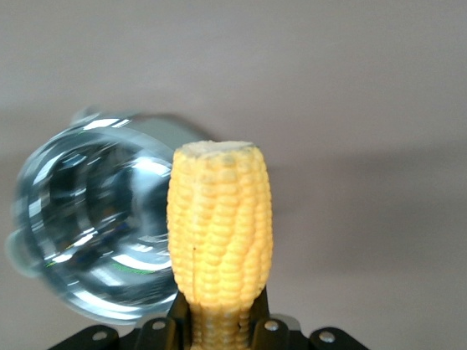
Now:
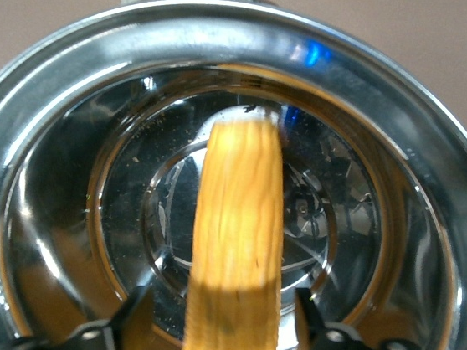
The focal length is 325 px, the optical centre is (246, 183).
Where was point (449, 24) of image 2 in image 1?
[243, 91]
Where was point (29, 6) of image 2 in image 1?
[45, 94]
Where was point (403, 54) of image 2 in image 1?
[225, 106]
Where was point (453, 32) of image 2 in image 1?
[245, 94]
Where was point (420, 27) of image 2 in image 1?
[230, 93]
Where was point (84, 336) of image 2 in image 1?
on the gripper
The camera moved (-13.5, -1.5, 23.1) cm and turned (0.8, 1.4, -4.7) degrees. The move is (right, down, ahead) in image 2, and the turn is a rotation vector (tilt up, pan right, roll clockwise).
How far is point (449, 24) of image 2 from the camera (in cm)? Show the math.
Match in image 1: (243, 91)
Lens distortion: small
Without the rotation = (243, 91) rotated by (-0.8, -1.4, 4.7) degrees = (242, 96)
Disparity in x = 242 - 449 = -207 px
Pixels from centre = 242 - 246 = -4 px
Depth = (focal length * move right - pixels from centre * move ahead) / disparity = (325 * (-13.5) - (-4) * 23.1) / (-207) = (-4387.5 - (-92.4)) / (-207) = -4295.1 / (-207) = 20.7 cm
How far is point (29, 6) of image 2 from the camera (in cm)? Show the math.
Match in image 1: (45, 94)
Lens distortion: small
Without the rotation = (45, 94) rotated by (-0.8, -1.4, 4.7) degrees = (43, 81)
Disparity in y = 81 - 6 = 75 px
Pixels from centre = 81 - 183 = -102 px
Depth = (focal length * move down - pixels from centre * move ahead) / disparity = (325 * (-1.5) - (-102) * 23.1) / 75 = (-487.5 - (-2356.2)) / 75 = 1868.7 / 75 = 24.9 cm
